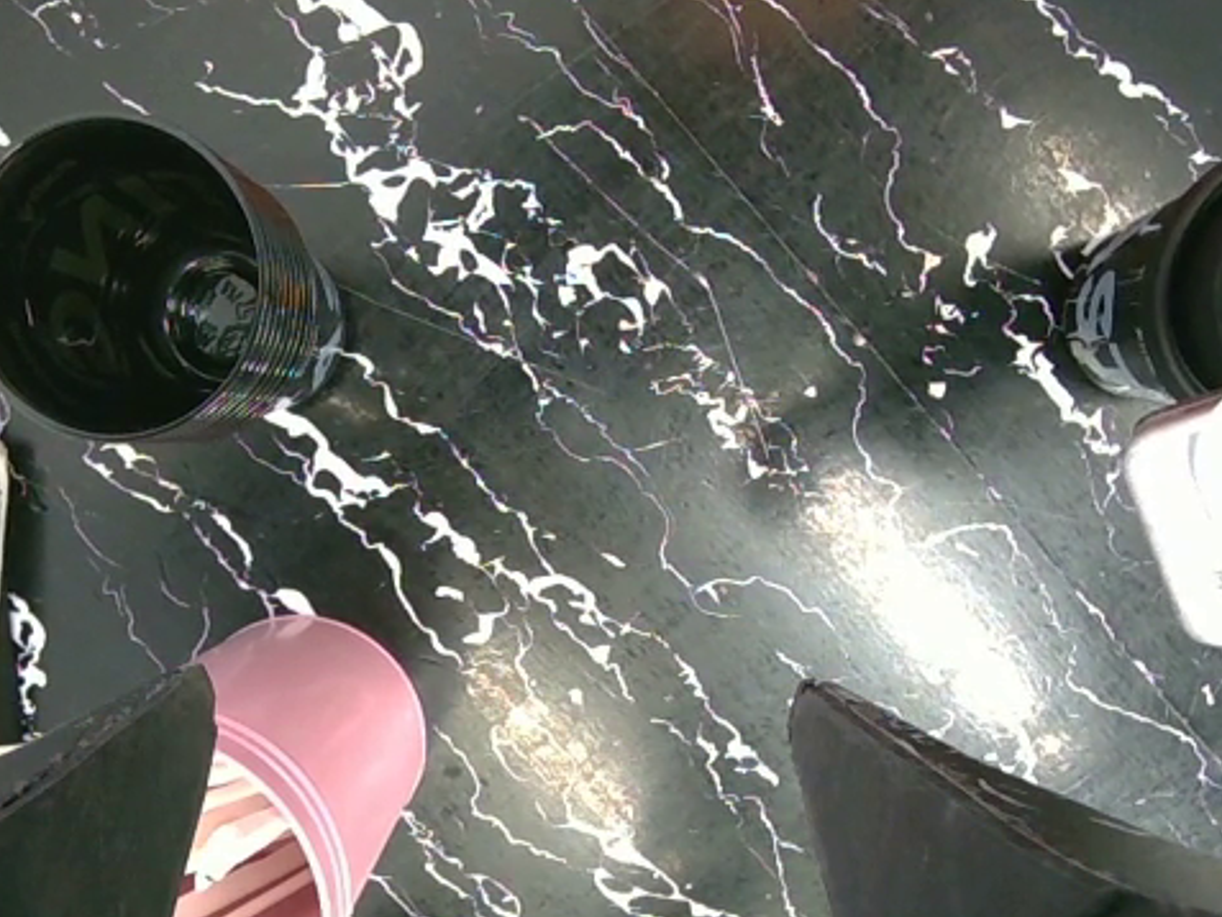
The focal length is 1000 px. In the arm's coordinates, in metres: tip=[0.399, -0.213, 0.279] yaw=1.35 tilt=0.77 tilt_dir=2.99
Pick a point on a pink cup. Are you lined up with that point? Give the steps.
Pink cup: at (318, 713)
Where the gripper would land if it went straight down: (557, 553)
Error right in the image ~ -0.077 m
Error up in the image ~ -0.047 m
Image right, in the arm's axes = (cos(yaw), sin(yaw)) = (cos(1.35), sin(1.35)) = (0.219, 0.976)
Image up, in the arm's axes = (-sin(yaw), cos(yaw)) = (-0.976, 0.219)
Move = error right * image right + error up * image up = -0.077 * (0.219, 0.976) + (-0.047) * (-0.976, 0.219) = (0.029, -0.085) m
Goal = tip + move = (0.399, -0.213) + (0.029, -0.085) = (0.428, -0.298) m
Distance to move = sqrt(0.029**2 + (-0.085)**2) = 0.090 m
Lined up (within 0.02 m)? 0.090 >= 0.02, so no
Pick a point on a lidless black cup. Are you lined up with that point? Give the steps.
Lidless black cup: at (147, 298)
Where the gripper would land if it went straight down: (557, 553)
Error right in the image ~ -0.145 m
Error up in the image ~ 0.094 m
Image right, in the arm's axes = (cos(yaw), sin(yaw)) = (cos(1.35), sin(1.35)) = (0.219, 0.976)
Image up, in the arm's axes = (-sin(yaw), cos(yaw)) = (-0.976, 0.219)
Move = error right * image right + error up * image up = -0.145 * (0.219, 0.976) + 0.094 * (-0.976, 0.219) = (-0.123, -0.121) m
Goal = tip + move = (0.399, -0.213) + (-0.123, -0.121) = (0.276, -0.334) m
Distance to move = sqrt((-0.123)**2 + (-0.121)**2) = 0.173 m
Lined up (within 0.02 m)? 0.173 >= 0.02, so no
